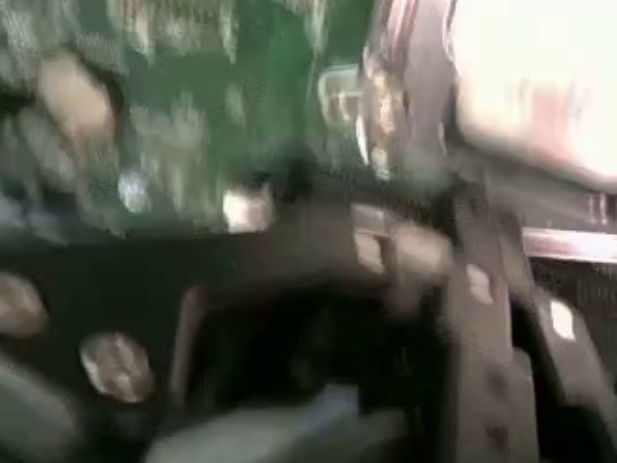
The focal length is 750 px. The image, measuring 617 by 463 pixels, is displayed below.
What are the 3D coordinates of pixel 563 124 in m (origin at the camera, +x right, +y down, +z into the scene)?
(0.053, -0.023, 0.152)

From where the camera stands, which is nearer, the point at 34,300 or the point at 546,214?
the point at 34,300

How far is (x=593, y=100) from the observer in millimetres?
146

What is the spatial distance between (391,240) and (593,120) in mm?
57

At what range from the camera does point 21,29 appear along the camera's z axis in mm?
207

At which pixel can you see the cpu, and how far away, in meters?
(559, 45), 0.144 meters

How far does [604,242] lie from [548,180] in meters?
0.020

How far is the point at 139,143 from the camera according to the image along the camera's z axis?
21.0 centimetres

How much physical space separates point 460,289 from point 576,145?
0.196ft

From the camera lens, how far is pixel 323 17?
6.71 inches

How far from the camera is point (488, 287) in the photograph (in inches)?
4.57

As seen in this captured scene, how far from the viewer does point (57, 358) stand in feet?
0.245

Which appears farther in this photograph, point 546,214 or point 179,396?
point 546,214

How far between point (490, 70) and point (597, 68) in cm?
2.2

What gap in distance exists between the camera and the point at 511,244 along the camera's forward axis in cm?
14.0

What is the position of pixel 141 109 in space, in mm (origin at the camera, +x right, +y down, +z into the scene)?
(-43, -31, 204)

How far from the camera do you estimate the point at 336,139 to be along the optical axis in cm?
18.4
